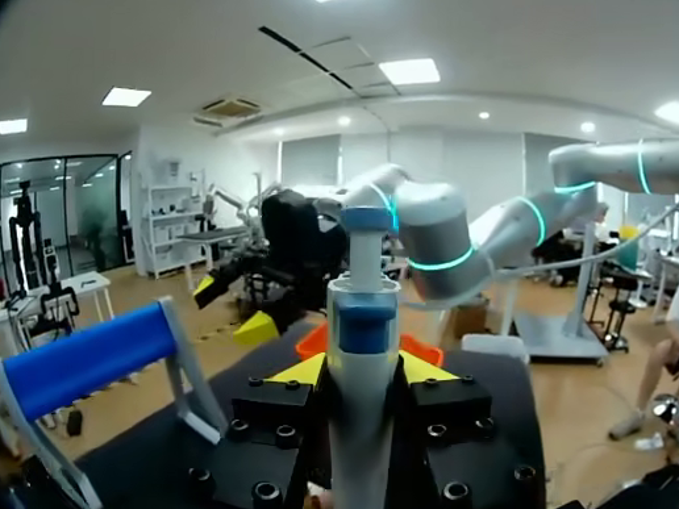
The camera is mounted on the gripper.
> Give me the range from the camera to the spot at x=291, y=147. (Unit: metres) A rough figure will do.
about 6.09 m
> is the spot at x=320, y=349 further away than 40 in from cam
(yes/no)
no
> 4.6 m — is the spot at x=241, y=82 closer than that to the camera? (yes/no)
yes
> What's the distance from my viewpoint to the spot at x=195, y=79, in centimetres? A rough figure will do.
about 244 cm
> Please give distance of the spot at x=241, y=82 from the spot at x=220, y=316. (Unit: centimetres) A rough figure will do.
about 270 cm
